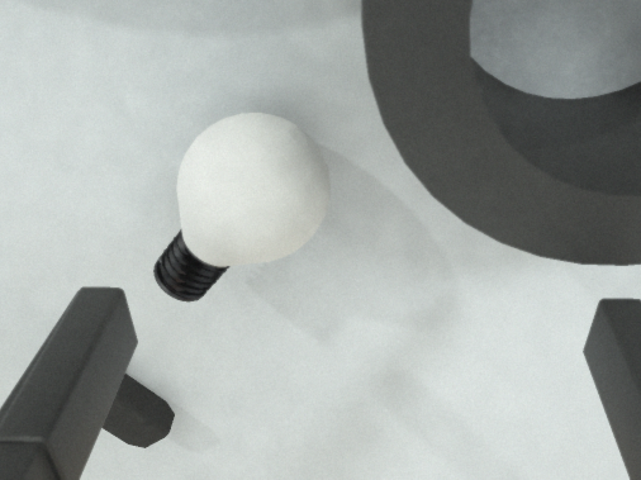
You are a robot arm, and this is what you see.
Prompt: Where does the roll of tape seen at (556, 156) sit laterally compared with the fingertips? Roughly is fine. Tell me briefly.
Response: About 4 centimeters to the right.

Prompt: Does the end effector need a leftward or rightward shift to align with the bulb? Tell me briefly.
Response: Left!

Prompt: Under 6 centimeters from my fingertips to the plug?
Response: no

